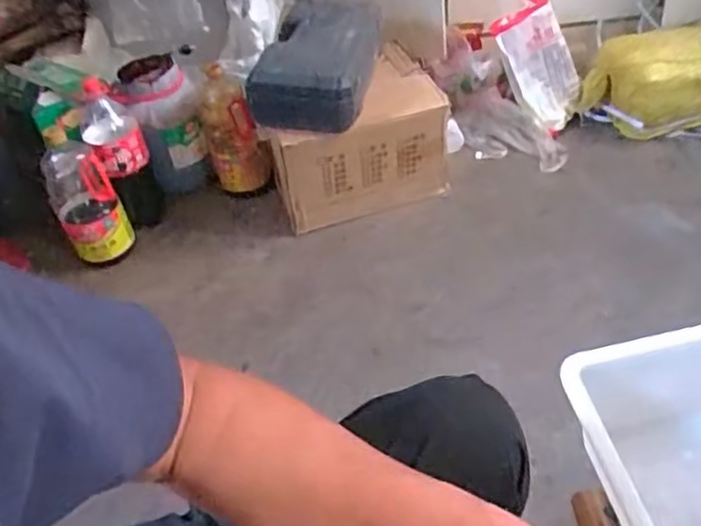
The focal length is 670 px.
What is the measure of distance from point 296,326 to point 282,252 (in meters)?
0.165

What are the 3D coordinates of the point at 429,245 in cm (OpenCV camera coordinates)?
(15.4, -3.4, 128.8)

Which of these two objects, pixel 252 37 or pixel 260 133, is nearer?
pixel 260 133

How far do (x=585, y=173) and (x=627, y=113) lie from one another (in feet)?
0.640

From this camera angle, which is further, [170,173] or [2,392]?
[170,173]

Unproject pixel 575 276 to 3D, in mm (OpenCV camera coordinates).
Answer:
(417, 26, 1211)

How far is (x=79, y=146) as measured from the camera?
3.882 ft

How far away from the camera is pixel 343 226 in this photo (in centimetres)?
130.8

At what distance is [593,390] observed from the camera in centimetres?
64.5

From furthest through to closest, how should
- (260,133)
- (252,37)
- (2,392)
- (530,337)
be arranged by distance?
1. (252,37)
2. (260,133)
3. (530,337)
4. (2,392)

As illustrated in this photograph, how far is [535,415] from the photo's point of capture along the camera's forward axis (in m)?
0.999

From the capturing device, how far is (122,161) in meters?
1.236

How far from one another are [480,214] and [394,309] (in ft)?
1.132

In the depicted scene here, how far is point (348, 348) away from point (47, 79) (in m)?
0.785

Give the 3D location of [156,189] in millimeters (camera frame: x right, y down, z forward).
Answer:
(-394, -152, 1384)

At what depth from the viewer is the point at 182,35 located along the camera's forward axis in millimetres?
1381

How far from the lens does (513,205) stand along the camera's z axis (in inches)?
54.87

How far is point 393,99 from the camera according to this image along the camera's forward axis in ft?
4.025

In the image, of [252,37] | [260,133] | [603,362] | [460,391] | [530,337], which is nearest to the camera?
[460,391]

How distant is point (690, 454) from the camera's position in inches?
26.19

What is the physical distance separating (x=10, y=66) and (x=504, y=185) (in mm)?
1024

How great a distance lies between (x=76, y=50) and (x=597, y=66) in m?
1.153
